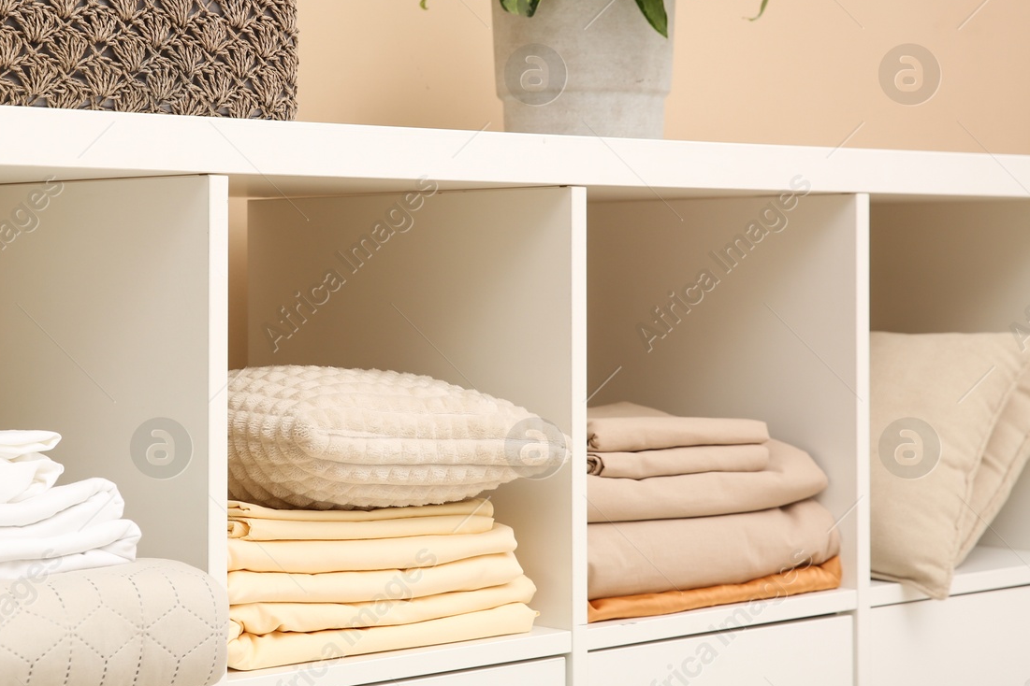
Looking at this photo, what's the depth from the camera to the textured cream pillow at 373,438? It's 5.3 feet away.
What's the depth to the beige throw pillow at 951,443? About 6.5 feet.
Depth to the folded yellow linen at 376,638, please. It's about 5.5 feet away.
